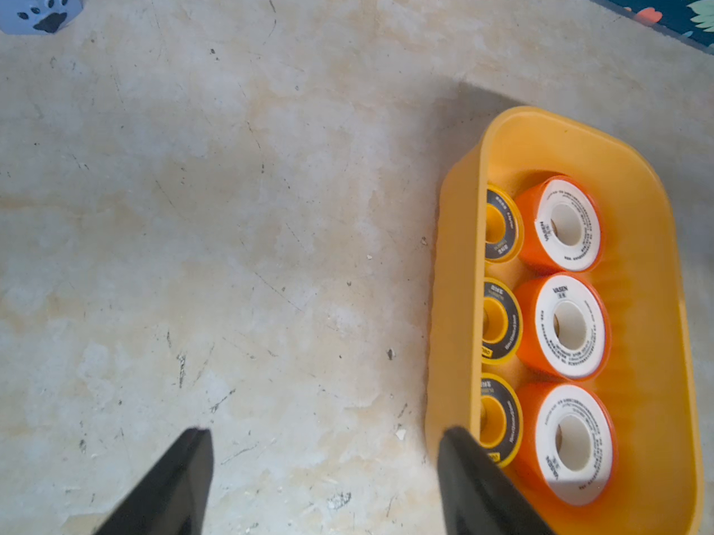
To set a cup down right next to the white-and-orange spool at (568,330), which side of the image should it go on, right or left? right
Pushed sideways the long way to the frame's border, which border does the white-and-orange spool at (568,330) hit, right or left? left
